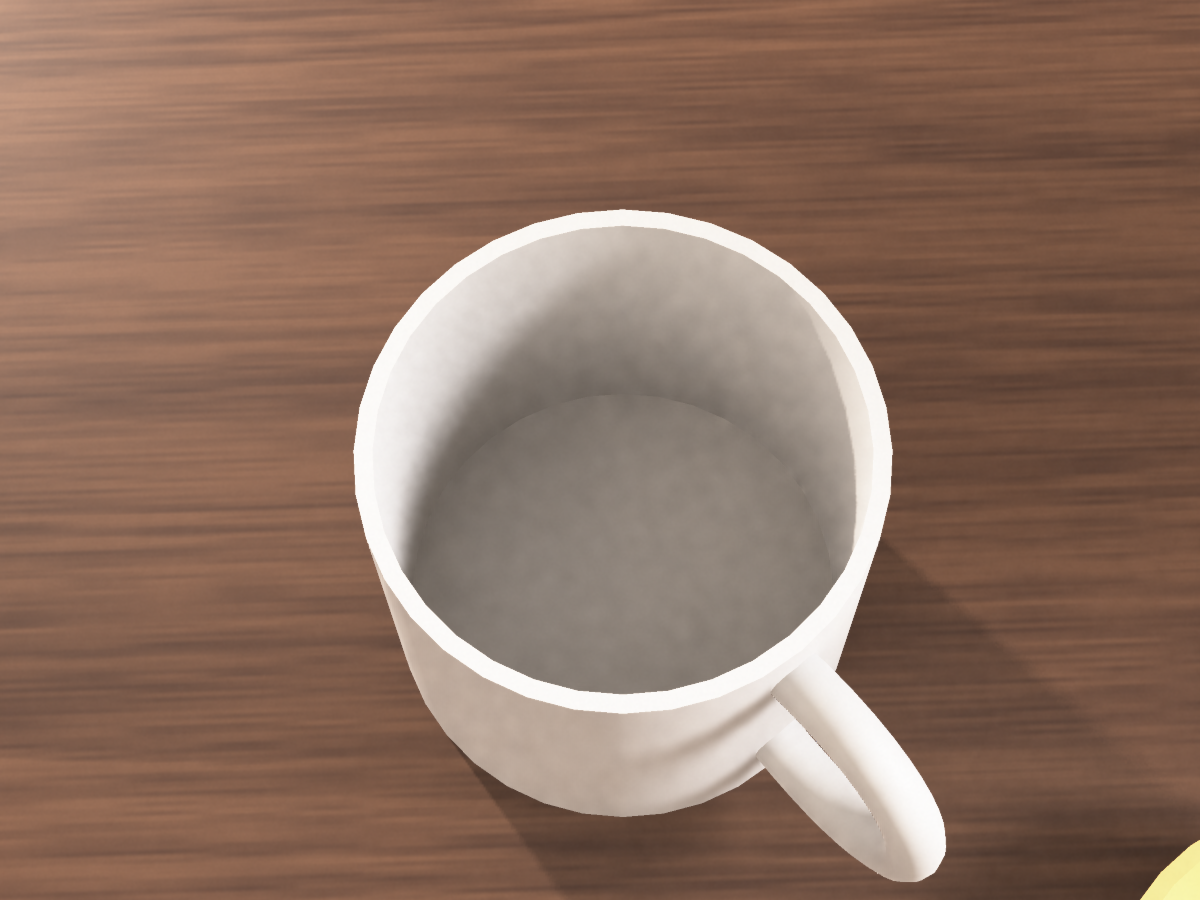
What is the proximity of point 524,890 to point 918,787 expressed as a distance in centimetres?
9.1

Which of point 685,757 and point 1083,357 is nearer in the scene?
point 685,757

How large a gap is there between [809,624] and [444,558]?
103mm

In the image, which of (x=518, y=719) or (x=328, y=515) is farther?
(x=328, y=515)

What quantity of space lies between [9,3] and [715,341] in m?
0.18

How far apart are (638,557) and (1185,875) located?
0.12 metres

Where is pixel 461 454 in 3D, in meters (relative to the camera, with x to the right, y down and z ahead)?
(-0.027, 0.001, 0.432)

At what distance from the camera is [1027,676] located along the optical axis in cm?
42.5

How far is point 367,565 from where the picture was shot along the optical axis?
0.43 m

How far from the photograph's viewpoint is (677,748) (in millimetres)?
370

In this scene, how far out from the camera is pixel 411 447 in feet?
1.31

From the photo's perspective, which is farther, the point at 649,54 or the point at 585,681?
the point at 649,54

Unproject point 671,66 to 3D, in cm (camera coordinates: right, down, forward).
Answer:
(1.5, -8.1, 47.3)

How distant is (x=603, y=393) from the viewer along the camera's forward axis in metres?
0.44

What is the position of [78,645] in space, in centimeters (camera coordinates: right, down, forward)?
(-10.0, 3.8, 42.9)

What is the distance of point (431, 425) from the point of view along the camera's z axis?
1.328 ft

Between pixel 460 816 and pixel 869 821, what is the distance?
79 mm

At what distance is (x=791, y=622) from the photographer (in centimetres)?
42.5

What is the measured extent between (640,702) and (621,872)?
0.08 metres

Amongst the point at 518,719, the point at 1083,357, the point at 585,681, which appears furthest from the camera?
the point at 1083,357

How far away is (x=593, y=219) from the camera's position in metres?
0.37

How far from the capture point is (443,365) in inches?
15.39

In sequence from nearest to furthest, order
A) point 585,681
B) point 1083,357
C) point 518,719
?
point 518,719 → point 585,681 → point 1083,357
